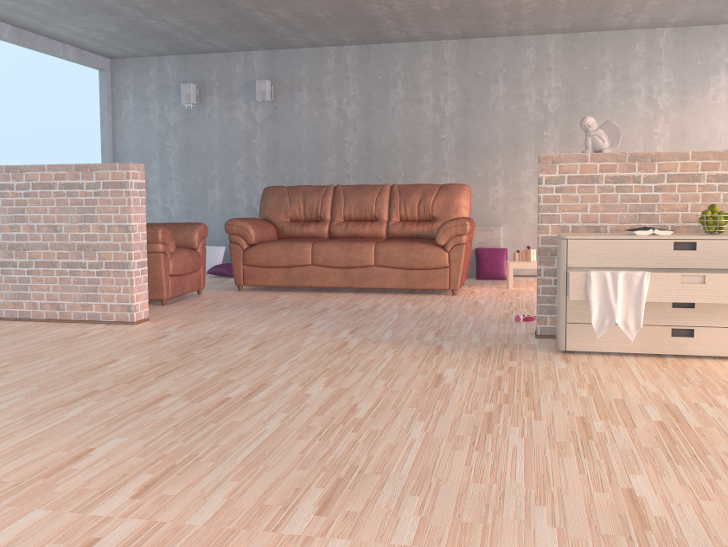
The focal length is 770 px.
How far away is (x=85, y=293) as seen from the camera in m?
5.06

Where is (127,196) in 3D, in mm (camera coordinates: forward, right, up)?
(4930, -1536, 503)

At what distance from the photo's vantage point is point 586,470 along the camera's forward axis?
2292 mm

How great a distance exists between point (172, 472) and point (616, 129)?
3180 mm

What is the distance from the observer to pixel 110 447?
2.50 meters

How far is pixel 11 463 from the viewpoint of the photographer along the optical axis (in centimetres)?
234

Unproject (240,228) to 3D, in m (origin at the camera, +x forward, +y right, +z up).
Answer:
(6.80, -1.10, 0.40)

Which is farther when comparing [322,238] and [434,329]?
[322,238]

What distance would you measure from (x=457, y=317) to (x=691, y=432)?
8.79 ft

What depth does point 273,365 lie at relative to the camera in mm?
3742

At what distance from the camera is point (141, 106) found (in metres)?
8.76

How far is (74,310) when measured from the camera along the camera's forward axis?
509 centimetres

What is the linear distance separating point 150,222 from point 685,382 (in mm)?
6814

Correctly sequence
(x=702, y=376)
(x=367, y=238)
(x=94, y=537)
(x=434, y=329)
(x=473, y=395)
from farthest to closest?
(x=367, y=238), (x=434, y=329), (x=702, y=376), (x=473, y=395), (x=94, y=537)

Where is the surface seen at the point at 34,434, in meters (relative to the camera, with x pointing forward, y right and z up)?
(2.63, -1.14, -0.56)

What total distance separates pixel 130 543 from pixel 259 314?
3.67 m

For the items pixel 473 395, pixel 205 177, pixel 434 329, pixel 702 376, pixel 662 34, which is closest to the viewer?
pixel 473 395

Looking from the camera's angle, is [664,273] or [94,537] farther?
[664,273]

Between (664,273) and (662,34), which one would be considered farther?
(662,34)

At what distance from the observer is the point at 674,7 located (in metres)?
6.76

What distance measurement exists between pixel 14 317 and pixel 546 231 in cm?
356

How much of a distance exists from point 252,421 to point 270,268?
13.3ft

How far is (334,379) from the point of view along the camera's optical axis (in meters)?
3.45
